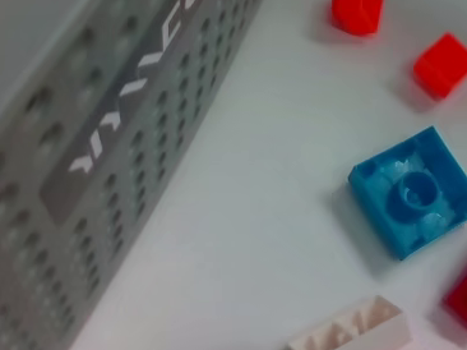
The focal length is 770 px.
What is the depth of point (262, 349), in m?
0.223
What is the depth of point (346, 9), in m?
0.267
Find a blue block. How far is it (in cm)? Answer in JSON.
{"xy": [415, 194], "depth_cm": 24.6}
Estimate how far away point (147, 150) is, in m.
0.172
